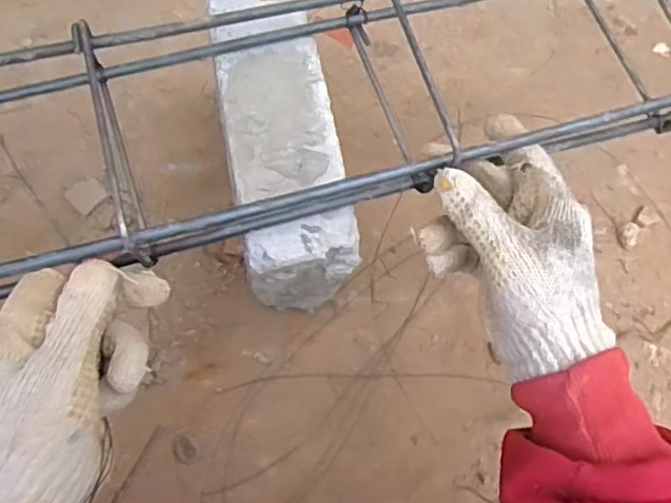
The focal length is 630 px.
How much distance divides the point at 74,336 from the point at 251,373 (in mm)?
272

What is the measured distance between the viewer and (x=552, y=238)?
35.0 centimetres

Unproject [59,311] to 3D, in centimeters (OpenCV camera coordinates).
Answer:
(-14.4, 2.9, 33.1)

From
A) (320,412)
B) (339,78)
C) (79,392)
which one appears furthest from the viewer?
(339,78)

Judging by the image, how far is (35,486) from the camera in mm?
304

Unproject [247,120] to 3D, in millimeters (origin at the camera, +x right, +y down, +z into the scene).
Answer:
(-60, -90, 416)

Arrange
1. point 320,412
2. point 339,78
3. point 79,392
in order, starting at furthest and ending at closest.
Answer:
point 339,78 > point 320,412 > point 79,392

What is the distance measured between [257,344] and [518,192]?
0.994ft

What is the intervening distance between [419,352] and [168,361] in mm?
232

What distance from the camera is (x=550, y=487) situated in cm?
32.7

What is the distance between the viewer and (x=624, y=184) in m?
0.66

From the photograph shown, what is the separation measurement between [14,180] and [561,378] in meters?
0.53

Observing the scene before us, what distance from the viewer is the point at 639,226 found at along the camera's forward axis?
0.64 m

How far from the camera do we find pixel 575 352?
33.6 cm

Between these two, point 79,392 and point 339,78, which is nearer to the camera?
point 79,392

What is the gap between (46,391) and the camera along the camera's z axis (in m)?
0.31

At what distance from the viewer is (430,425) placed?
581 millimetres

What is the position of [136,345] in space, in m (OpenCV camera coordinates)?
(-0.109, 0.048, 0.350)

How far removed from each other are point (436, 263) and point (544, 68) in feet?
1.31

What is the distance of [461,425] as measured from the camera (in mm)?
579

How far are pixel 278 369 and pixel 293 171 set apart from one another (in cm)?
23.2
